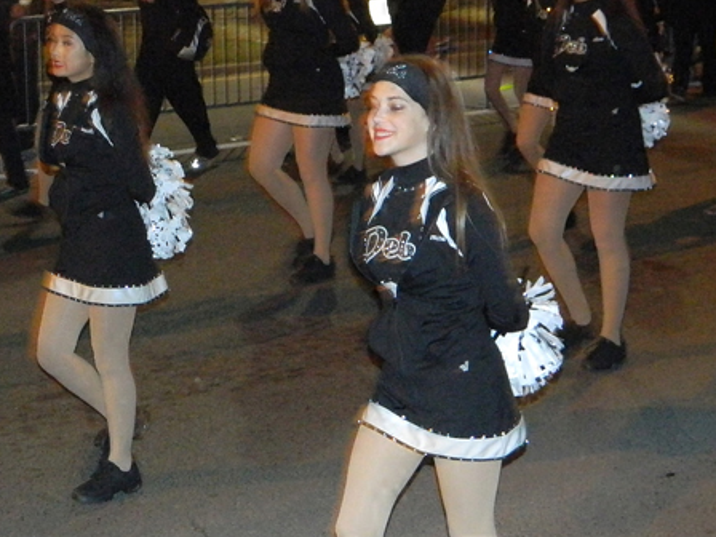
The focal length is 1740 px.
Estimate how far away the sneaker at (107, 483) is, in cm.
572.0
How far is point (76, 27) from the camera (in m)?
5.419
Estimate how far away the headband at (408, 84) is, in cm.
400.0
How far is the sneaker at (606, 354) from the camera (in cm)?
721.2
